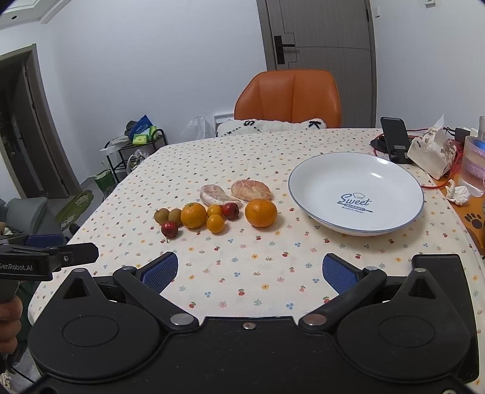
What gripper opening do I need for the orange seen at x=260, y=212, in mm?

42

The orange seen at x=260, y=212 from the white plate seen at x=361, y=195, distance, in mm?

166

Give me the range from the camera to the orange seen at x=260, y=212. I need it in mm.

292

